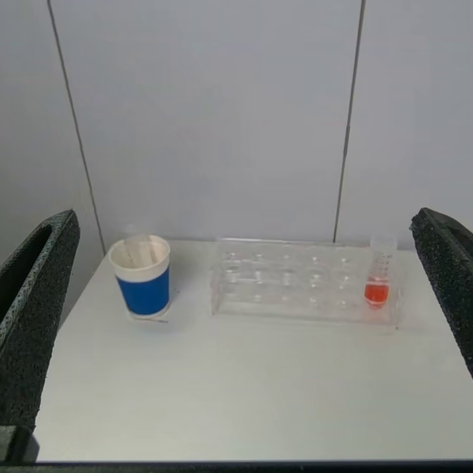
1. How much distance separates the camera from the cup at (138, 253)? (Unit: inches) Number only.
22.6
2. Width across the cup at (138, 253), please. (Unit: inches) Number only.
2.6
